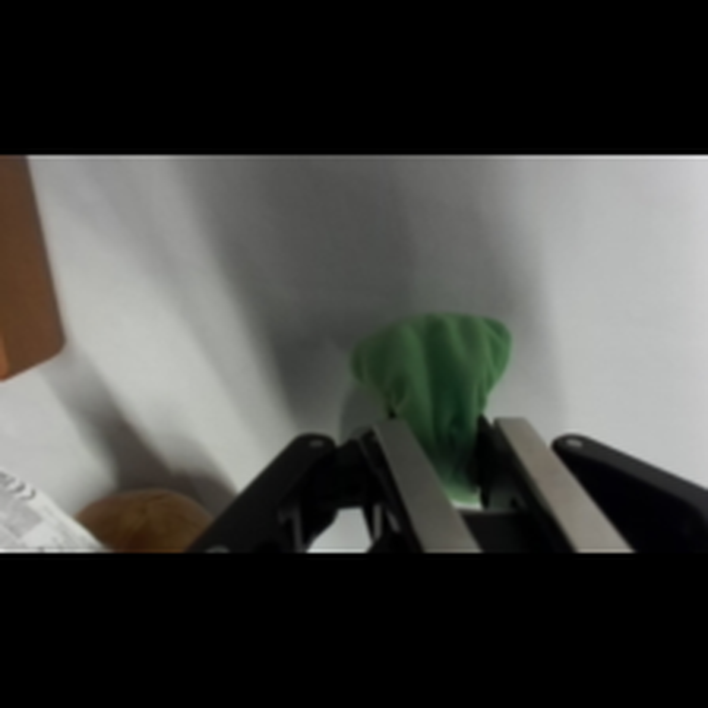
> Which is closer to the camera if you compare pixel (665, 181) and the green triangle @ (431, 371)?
The green triangle @ (431, 371)
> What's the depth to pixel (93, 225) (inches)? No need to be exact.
6 in
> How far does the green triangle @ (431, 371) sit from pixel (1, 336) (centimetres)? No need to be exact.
15 cm
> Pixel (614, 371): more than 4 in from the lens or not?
Yes
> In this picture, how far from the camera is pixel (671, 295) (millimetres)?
183 mm
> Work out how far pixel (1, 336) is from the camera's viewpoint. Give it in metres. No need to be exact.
0.14 m
